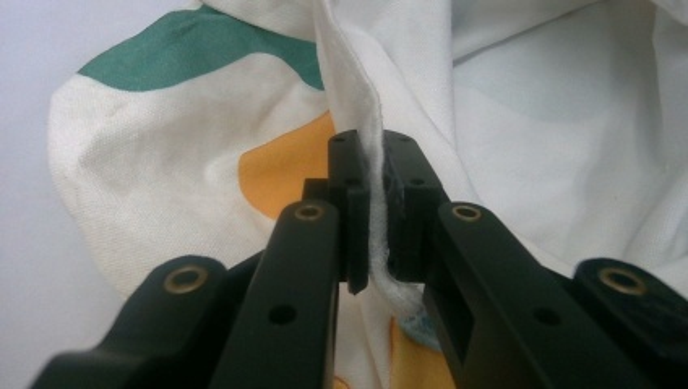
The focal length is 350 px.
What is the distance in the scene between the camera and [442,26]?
0.163m

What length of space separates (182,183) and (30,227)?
0.254ft

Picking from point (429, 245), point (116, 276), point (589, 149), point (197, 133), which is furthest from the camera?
point (589, 149)

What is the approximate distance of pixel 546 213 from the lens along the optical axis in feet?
0.530

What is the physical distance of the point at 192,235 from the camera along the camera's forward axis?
133 mm

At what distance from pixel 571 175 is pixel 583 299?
13.0cm

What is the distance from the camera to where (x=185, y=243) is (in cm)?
13.0

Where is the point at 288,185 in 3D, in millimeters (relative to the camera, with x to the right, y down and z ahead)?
(-24, -4, 150)

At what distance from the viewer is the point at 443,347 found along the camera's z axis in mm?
79

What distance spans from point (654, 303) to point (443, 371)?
0.184 ft

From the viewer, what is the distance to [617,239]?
0.154m

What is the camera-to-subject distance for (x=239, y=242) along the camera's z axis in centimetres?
13.5

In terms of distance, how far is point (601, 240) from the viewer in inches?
6.10

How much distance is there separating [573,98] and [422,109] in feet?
0.337

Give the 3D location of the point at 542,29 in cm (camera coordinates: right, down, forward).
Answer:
(11.4, -9.4, 20.0)

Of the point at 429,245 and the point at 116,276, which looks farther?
the point at 116,276

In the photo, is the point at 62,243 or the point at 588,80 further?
the point at 588,80

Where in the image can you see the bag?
(163,162)
